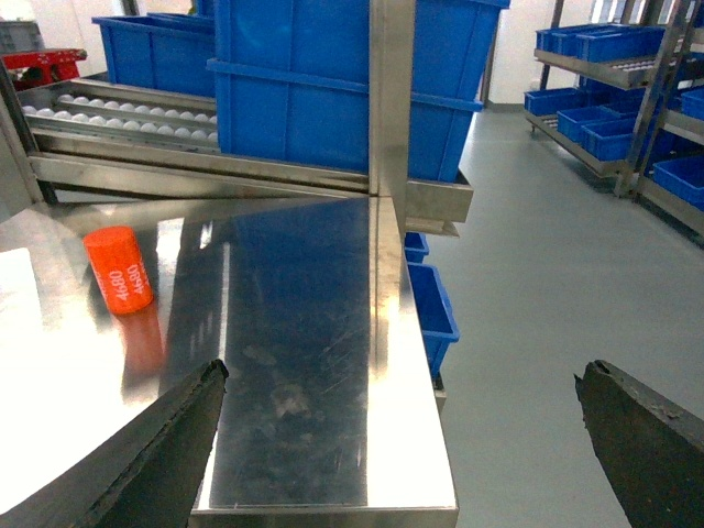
* **distance camera to the capacitor seen at (119, 270):** 450 millimetres
* **the spot at (345, 448) distance to camera:** 325 millimetres
* **lens-to-spot at (92, 174) distance:** 758 millimetres
* **distance the spot at (109, 33) to the spot at (121, 448):** 1363 millimetres
* **depth of the spot at (416, 359):** 410 millimetres
* **depth to the spot at (121, 448):** 74 millimetres
* **depth order the spot at (121, 83) vs the spot at (386, 108) - farther:** The spot at (121, 83)
* **depth reading for the spot at (109, 33):** 1121 millimetres
